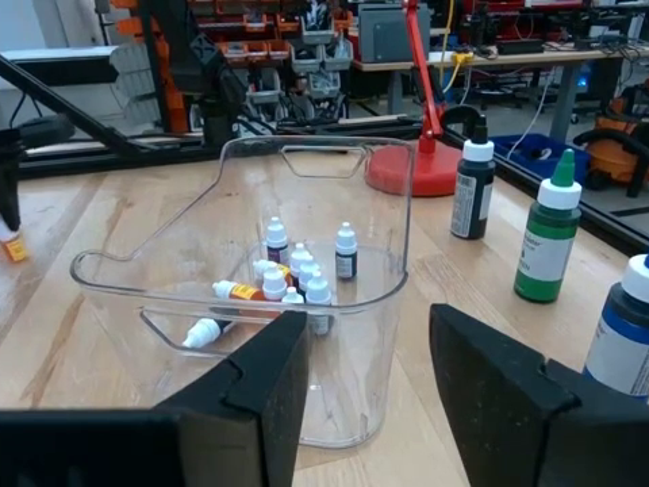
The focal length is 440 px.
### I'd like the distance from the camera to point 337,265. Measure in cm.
Its depth is about 38.3 centimetres.

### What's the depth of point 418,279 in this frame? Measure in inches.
15.2 inches, roughly.

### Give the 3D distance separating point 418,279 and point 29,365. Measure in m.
I get 0.306 metres.

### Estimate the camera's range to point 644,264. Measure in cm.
It's about 21.8 centimetres away.

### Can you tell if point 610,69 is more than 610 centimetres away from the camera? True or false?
false

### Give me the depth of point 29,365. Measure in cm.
About 30.6 centimetres from the camera.

